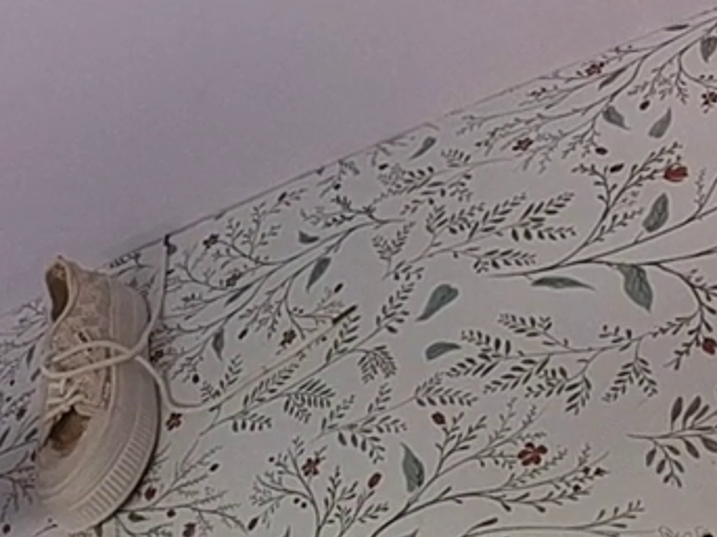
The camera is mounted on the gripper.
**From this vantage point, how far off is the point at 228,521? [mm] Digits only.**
424

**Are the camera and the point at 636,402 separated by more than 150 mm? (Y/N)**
Y

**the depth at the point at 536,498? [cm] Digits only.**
33.4

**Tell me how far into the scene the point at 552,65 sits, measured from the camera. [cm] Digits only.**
55.2

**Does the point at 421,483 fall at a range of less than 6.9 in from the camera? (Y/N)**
N

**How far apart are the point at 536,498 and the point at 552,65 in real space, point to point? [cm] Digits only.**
36.2

